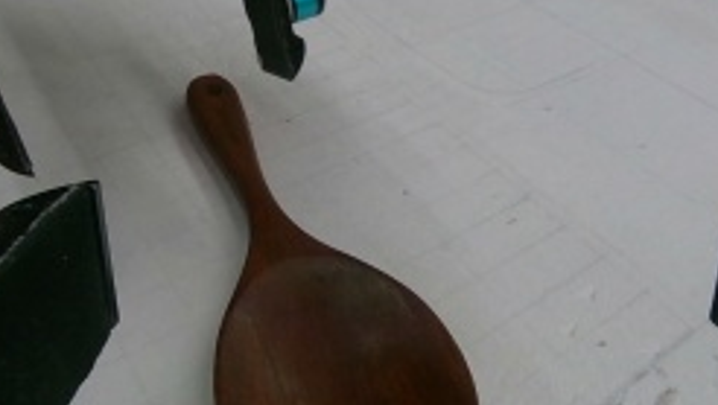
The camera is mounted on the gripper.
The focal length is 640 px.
1. For this image, determine the depth of the surface at (255, 33).
About 9.2 in from the camera.
2. How far is the surface at (628, 36) from me, looking through this camera?
14.5 in, roughly.
3. Report the depth value at the surface at (579, 231).
10.0 in from the camera.
4. Looking at this photo, what's the depth of the surface at (404, 48)?
Looks like 13.6 in.
5. What distance is the surface at (287, 278) from the camera at?
About 8.2 in.
6. If I'm looking through this camera, how far away is the surface at (372, 394)?
Its depth is about 7.2 in.
7. Work out how far the surface at (386, 53) is from the camera's viewpoint.
The depth is 13.4 in.
8. How far are the surface at (372, 394) and the surface at (287, 278) from each other?
I get 1.9 in.
